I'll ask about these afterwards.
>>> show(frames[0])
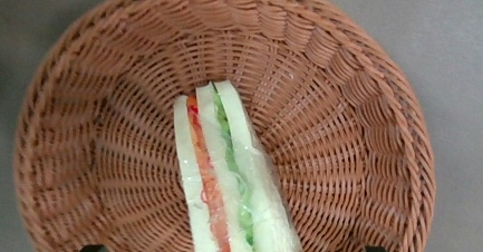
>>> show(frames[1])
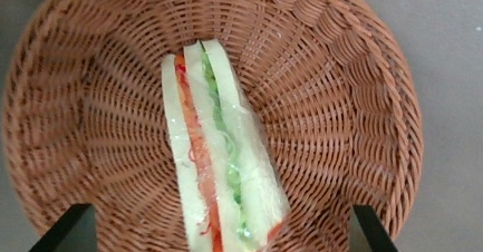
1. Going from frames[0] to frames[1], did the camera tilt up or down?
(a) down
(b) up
a
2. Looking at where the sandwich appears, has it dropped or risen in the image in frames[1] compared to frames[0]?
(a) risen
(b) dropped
a
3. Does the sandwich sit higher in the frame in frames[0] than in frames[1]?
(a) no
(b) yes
a
